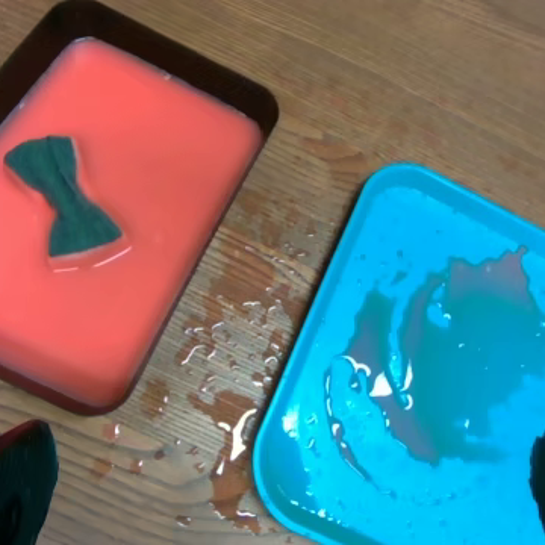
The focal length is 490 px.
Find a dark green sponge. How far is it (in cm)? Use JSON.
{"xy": [65, 199], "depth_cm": 33.9}
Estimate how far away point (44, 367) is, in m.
0.318
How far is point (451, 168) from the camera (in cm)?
45.3
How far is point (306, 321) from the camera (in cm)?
35.9
